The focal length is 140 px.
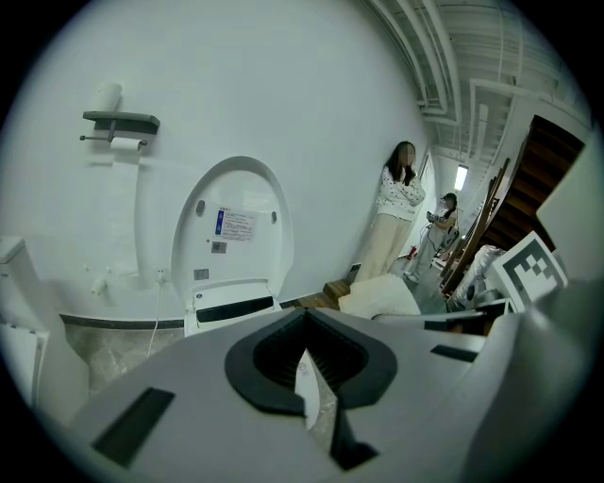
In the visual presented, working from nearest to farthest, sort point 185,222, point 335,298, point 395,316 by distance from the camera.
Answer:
point 395,316, point 185,222, point 335,298

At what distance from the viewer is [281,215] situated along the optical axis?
54.6 centimetres

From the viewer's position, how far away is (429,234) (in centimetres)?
194.5

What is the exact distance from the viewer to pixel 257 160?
1.356ft

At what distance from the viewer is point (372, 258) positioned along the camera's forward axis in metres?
1.052

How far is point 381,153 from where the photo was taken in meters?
1.007

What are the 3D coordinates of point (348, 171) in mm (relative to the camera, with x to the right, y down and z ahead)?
(306, -475, 887)

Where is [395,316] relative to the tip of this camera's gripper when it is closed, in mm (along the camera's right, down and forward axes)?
(83, 21, 7)

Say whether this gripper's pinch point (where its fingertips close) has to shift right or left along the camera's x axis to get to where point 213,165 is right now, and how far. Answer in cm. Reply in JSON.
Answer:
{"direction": "left", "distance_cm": 25.6}

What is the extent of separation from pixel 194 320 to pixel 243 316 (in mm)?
164

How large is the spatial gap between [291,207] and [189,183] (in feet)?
1.615

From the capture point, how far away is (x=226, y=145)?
45.2 cm

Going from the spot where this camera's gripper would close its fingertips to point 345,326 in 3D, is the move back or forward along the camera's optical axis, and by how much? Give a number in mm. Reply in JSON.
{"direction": "back", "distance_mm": 34}

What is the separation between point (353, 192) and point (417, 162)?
154.2cm

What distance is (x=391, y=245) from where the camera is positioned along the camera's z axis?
1042 mm

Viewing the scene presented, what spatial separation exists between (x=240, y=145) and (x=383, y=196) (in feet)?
3.593

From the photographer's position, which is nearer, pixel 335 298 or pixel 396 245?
pixel 396 245

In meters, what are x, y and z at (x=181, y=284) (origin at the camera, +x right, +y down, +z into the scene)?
(-0.376, 0.134, 0.350)

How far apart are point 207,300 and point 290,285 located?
0.702 metres

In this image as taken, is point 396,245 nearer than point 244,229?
No

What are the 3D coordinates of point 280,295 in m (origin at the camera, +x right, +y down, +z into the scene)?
(-0.176, 0.424, 1.050)

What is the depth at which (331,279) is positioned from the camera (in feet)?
4.672

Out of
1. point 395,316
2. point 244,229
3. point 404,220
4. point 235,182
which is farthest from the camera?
point 404,220

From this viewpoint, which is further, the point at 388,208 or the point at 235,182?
the point at 388,208

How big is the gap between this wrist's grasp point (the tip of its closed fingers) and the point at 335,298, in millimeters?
1321

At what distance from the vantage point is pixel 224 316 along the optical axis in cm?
41.2

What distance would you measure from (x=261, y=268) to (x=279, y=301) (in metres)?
0.635
